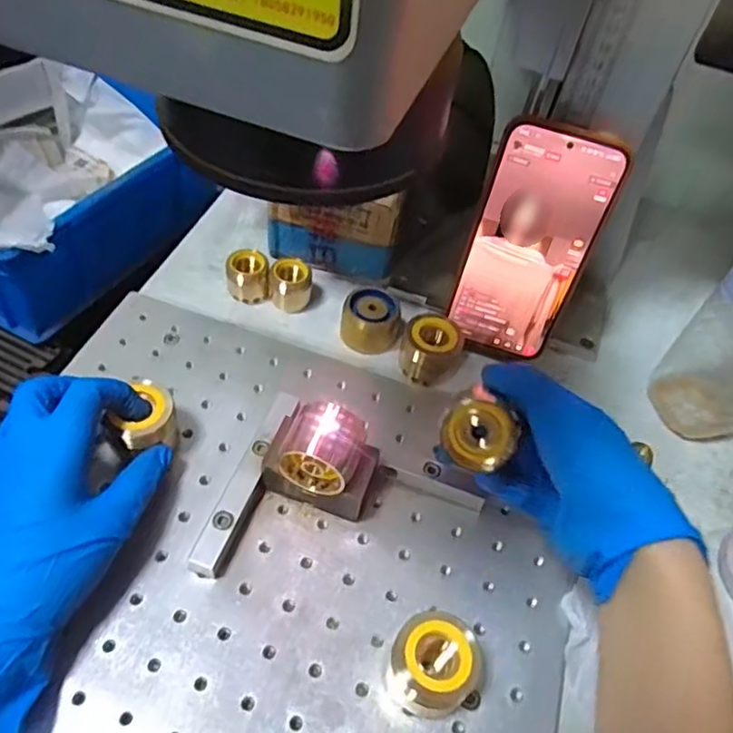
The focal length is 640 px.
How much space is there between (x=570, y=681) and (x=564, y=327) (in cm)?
25.7

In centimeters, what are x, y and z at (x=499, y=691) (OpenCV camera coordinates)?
(6.7, 16.5, 32.4)

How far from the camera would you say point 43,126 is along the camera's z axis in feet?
2.824

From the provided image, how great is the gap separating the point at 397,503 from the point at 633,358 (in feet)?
0.761

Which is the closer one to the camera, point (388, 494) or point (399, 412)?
point (388, 494)

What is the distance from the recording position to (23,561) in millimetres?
290

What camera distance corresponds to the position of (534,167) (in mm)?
387

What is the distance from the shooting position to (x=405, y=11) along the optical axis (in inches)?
4.25

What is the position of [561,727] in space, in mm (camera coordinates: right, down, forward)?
(98, 181, 322)

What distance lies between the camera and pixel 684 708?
25.2 cm

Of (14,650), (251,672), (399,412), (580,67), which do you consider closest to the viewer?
(14,650)

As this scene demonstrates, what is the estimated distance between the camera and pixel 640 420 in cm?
45.4

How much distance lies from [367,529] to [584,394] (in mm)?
198

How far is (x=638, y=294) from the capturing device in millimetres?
546

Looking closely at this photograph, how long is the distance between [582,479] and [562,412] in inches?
1.33

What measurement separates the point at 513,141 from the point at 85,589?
336 millimetres

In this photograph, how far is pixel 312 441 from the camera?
33.9 cm

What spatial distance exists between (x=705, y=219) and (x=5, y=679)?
0.643 metres

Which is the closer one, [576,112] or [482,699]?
[482,699]

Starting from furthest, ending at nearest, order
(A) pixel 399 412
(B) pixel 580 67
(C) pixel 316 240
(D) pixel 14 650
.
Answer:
(C) pixel 316 240
(A) pixel 399 412
(B) pixel 580 67
(D) pixel 14 650

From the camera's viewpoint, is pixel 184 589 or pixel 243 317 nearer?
pixel 184 589

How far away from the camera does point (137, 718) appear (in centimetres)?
30.0

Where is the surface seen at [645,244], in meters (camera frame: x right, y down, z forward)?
(0.256, -0.112, 0.587)
